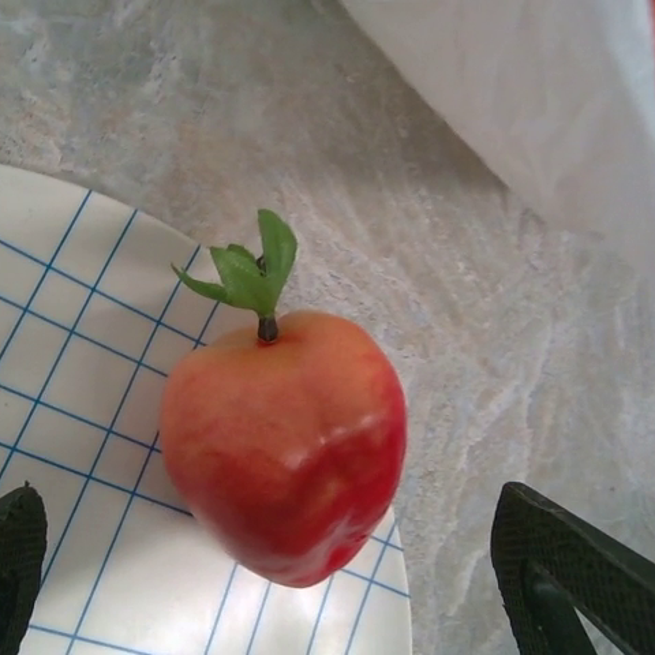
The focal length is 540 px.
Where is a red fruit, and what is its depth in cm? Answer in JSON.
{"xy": [283, 415], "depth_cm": 11.1}
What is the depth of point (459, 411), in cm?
20.6
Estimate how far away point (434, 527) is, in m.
0.191
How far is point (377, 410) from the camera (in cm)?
11.7
